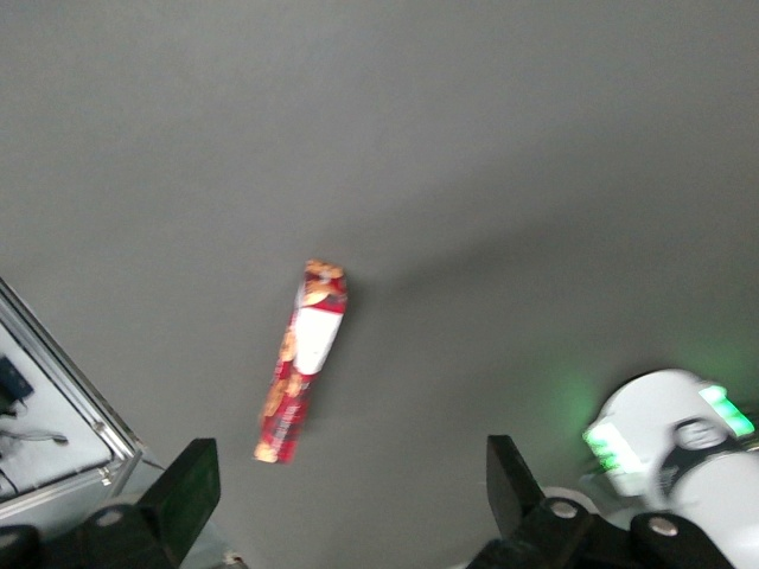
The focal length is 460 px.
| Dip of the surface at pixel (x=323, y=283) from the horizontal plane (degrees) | 88 |
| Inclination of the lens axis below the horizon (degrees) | 66 |
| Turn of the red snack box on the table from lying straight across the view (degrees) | 70 |
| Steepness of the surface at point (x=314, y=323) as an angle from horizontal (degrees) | 7 |
